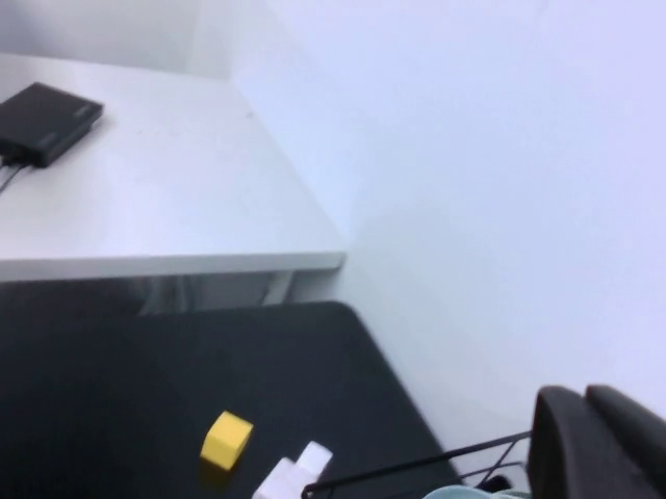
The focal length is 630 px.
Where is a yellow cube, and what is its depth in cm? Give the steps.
Pixel: (227, 437)
Opposite edges: (209, 431), (242, 448)
Apparent span = sqrt((242 - 209)^2 + (448 - 431)^2) = 37 px
Physical span: about 3.7 cm
Distance from the camera = focal length * physical span / apparent span = 630 * 3.7 / 37 = 63.0 cm
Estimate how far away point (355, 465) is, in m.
0.700
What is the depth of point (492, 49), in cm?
72.5
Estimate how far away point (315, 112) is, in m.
1.082
